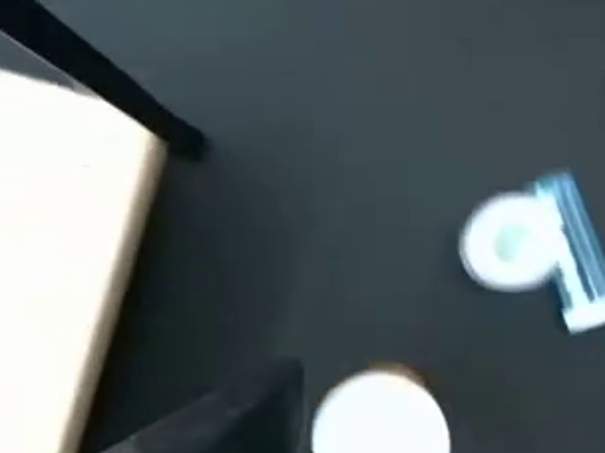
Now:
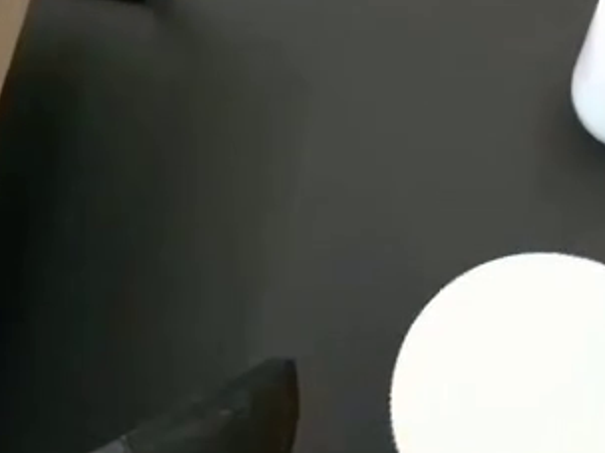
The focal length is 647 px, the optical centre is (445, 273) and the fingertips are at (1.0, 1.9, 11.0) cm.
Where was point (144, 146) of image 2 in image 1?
[205, 256]
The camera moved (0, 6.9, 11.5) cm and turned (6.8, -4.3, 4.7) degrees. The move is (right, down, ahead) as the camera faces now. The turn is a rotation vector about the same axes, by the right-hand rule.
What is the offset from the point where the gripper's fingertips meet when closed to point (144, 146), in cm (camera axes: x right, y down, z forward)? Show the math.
In image 1: (205, 256)
Lens distortion: small
With the camera's turn undone = (205, 256) rotated by (-6.8, 4.3, -4.7) degrees = (260, 350)
Shift in y = 350 - 146 = 204 px
Pixels from centre = 350 - 273 = 77 px
Depth = (focal length * move down - pixels from centre * move ahead) / shift = (647 * 6.9 - 77 * 11.5) / 204 = (4464.3 - 885.5) / 204 = 3578.8 / 204 = 17.5 cm
Right of the camera = (x - centre x) * depth / focal length = (144 - 445) * 17.5 / 647 = -8.1 cm
Down from the camera = (y - centre y) * depth / focal length = (146 - 273) * 17.5 / 647 = -3.4 cm
From the fingertips = (right, down, depth) - fingertips = (-8.1, -3.4, 17.5) - (1.0, 1.9, 11.0) = (-9.1, -5.3, 6.5) cm
Between the fingers? no
